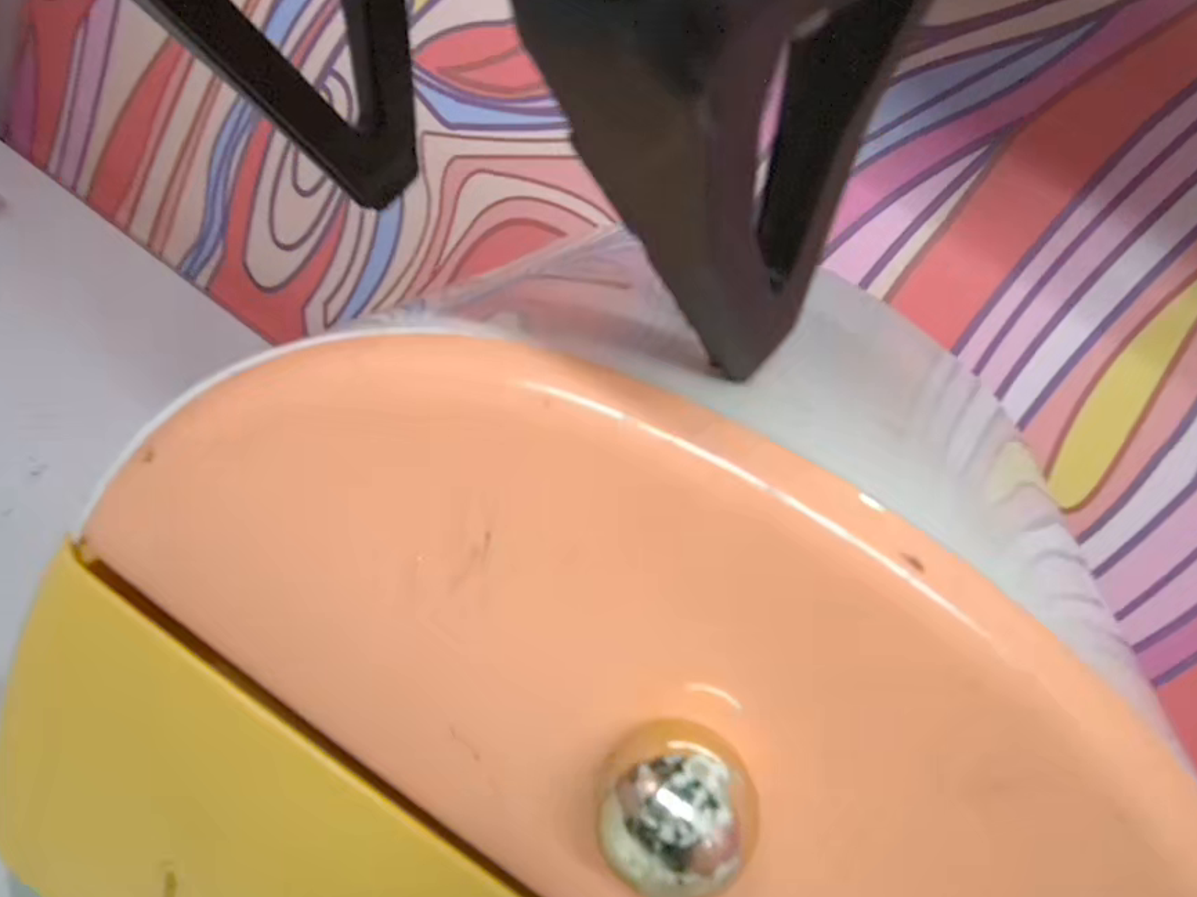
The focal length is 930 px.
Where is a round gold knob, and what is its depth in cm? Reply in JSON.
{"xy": [673, 806], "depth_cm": 12.9}
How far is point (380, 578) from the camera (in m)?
0.143
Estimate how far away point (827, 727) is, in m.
0.128
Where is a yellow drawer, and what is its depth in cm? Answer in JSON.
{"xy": [194, 829], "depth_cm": 16.7}
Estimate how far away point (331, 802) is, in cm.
15.5
